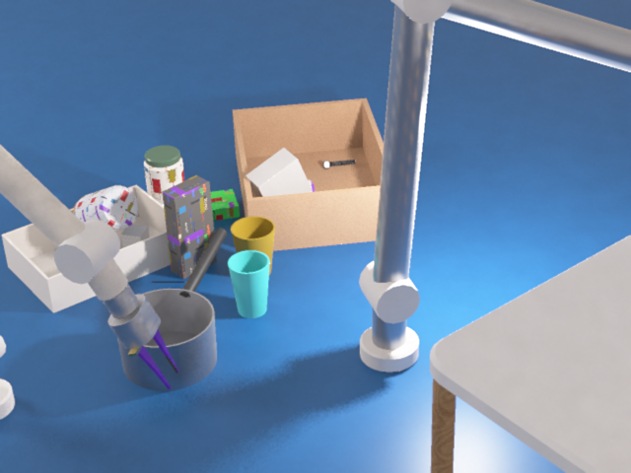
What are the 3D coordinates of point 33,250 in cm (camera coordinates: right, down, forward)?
(-56.2, 2.8, 239.9)

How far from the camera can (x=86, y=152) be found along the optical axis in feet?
9.118

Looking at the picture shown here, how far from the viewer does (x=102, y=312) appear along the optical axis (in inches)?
88.32

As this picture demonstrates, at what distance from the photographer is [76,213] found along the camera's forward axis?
2.386 metres

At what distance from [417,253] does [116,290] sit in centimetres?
83.8

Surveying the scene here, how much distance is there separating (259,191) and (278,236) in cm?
9.7

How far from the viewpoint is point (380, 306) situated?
1990 mm

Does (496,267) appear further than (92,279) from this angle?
Yes

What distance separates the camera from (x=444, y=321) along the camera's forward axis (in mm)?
2184

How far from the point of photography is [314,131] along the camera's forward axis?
2710mm

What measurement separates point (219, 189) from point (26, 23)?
1.159 metres

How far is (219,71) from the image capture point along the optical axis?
3.129 meters

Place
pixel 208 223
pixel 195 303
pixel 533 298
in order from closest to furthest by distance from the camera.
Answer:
1. pixel 533 298
2. pixel 195 303
3. pixel 208 223

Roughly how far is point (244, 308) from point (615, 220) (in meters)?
0.800

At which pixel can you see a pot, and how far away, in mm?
[177,327], 2175 mm

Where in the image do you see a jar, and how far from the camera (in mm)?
(108, 207), 2298 mm

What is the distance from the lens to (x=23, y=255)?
227.9 centimetres

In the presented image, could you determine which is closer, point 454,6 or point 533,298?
point 533,298

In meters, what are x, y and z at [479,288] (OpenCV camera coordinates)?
(0.309, 0.097, 2.269)
